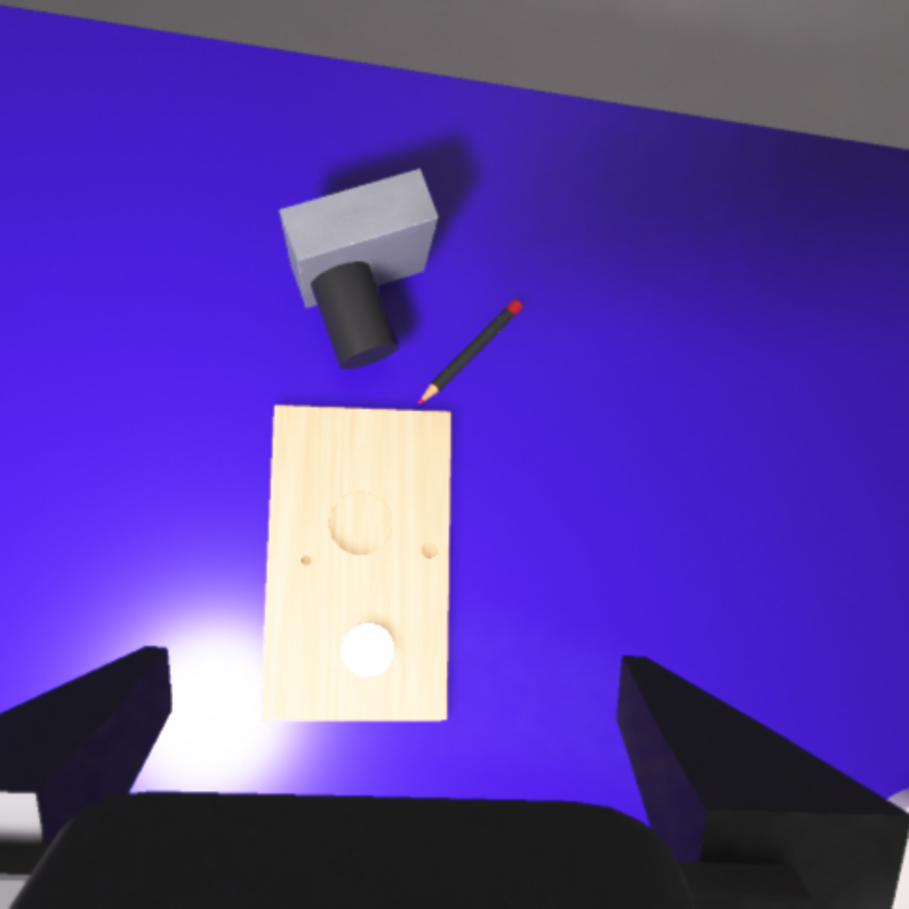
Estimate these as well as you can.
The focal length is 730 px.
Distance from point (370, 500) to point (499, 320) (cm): 14
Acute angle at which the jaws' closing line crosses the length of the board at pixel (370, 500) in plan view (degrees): 90
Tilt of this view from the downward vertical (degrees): 11
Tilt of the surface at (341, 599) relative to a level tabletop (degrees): 0
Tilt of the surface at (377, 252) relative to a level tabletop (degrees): 90
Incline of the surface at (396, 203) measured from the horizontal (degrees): 0
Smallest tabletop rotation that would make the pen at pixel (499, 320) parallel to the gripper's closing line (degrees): 47
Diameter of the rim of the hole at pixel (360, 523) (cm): 4
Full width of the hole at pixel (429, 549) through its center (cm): 1
